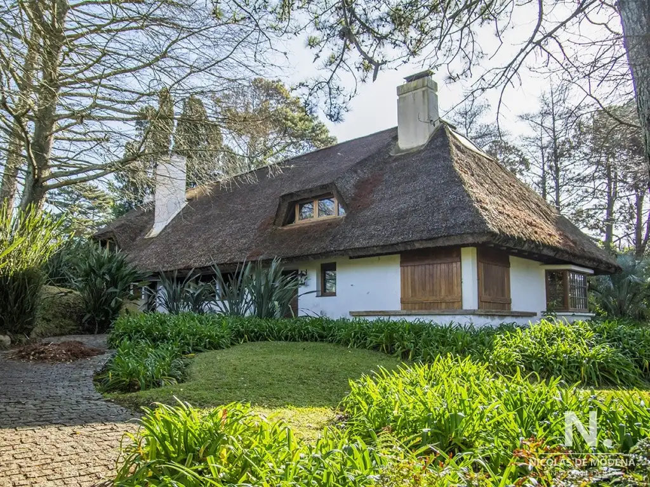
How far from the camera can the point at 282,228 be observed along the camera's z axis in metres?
13.3

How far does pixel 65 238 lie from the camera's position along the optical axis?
985cm

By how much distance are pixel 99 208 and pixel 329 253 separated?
835cm

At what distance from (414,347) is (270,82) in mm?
6975

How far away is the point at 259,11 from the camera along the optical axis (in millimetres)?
5844

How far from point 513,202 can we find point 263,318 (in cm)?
666

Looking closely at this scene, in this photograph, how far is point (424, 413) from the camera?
9.92 feet

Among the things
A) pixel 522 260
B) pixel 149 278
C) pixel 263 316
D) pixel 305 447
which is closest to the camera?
pixel 305 447

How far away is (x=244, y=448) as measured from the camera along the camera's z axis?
99.7 inches

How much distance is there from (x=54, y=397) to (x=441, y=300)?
24.8 feet

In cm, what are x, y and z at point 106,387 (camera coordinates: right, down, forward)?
(-233, 154, 504)

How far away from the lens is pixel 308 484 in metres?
2.06

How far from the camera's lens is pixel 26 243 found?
719 centimetres

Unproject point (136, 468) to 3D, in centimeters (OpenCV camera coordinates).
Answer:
(-100, 119, 250)

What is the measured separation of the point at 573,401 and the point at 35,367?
5835mm

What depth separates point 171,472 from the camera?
2400 millimetres

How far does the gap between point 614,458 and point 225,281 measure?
13151 millimetres

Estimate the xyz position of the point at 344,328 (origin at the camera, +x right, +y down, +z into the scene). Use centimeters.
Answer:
(34, 149, 826)

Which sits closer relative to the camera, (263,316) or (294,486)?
(294,486)

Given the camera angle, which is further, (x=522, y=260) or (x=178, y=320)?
(x=522, y=260)

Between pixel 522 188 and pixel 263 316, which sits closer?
pixel 263 316

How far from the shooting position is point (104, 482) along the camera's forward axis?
2.61m

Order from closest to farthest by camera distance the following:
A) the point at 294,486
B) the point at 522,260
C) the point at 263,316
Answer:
the point at 294,486 < the point at 263,316 < the point at 522,260
